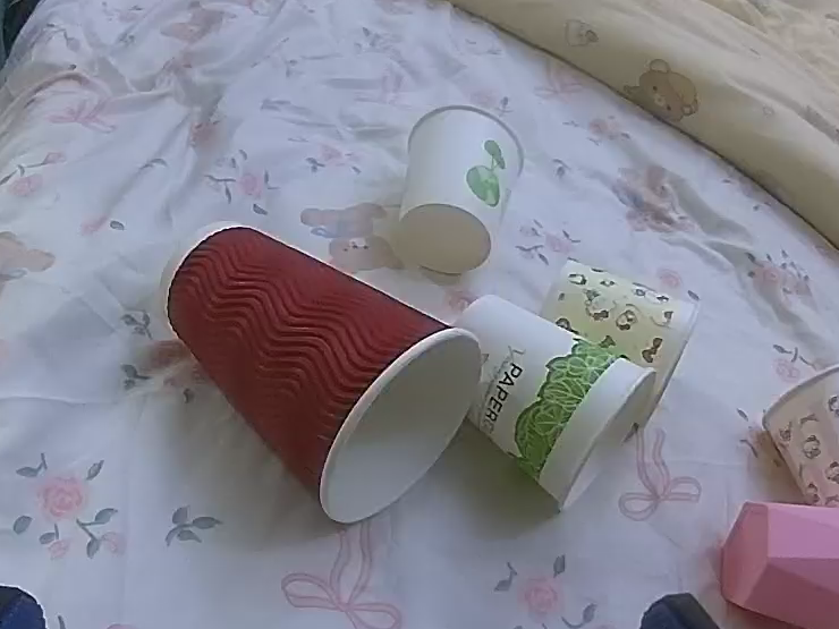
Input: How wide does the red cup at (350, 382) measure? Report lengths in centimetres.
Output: 7.3 cm
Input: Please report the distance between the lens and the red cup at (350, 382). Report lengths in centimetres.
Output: 23.4 cm
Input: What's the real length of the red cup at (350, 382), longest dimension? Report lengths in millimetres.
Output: 136 mm
